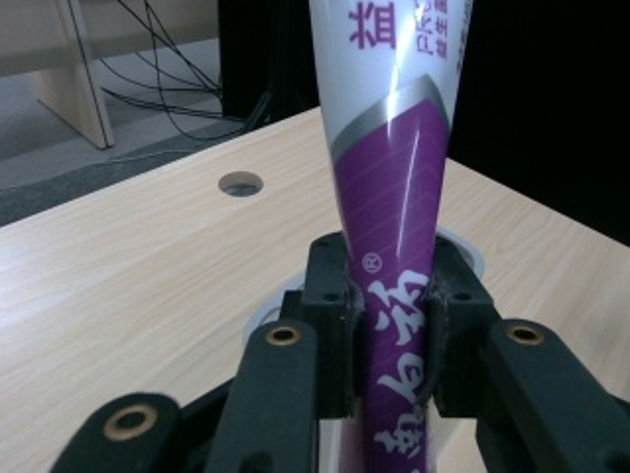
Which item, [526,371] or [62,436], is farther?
[62,436]

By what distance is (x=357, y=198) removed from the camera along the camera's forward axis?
3.31 inches

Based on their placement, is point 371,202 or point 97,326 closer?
point 371,202

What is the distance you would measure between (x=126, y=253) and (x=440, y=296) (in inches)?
14.64

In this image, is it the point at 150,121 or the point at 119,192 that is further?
the point at 150,121

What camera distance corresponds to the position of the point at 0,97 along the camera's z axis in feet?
6.092

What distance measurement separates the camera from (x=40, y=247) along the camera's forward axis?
1.294ft

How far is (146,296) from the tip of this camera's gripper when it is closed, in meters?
0.297

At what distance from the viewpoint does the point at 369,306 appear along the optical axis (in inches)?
3.36

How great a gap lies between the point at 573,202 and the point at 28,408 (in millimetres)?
921

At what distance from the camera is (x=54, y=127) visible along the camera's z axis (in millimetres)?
1723

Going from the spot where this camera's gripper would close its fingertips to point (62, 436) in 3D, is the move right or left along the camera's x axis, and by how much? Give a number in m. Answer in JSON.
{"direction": "left", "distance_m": 0.174}

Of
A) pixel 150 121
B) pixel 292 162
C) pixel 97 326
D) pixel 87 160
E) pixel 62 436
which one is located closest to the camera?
pixel 62 436

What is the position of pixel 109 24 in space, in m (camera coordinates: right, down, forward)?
(-0.665, -0.689, 1.434)

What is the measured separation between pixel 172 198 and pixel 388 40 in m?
0.419

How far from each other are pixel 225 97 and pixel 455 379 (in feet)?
5.442

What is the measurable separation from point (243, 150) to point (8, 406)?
353 mm

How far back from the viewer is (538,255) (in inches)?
17.21

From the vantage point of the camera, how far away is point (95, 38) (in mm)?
1430

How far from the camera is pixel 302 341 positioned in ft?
0.225

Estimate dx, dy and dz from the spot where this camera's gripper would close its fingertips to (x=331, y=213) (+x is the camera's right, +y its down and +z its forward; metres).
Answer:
(0.001, -0.032, 0.352)

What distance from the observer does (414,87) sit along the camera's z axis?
0.259ft

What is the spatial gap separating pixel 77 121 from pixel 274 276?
1.600 m

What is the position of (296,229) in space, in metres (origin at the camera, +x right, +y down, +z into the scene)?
(-0.018, -0.007, 0.439)

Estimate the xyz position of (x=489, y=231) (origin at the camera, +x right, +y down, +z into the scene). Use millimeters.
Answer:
(194, -5, 461)

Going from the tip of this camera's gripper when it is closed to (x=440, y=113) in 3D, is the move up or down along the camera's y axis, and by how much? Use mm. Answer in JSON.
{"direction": "up", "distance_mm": 32}

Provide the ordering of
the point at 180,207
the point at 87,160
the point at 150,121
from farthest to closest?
the point at 150,121 > the point at 87,160 > the point at 180,207
